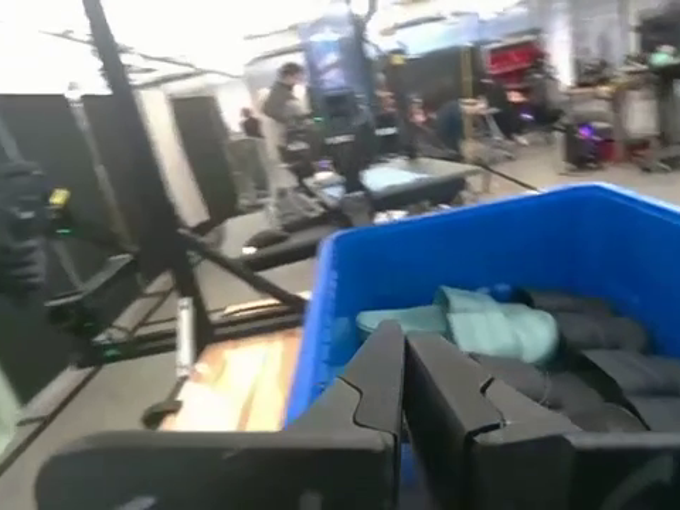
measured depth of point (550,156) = 5.5 m
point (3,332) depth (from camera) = 2.6 m
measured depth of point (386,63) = 1.6 m
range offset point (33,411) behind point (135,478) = 2.6 m
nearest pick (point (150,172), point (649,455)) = point (649,455)
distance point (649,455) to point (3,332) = 3.2 m
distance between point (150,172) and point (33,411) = 2.5 m
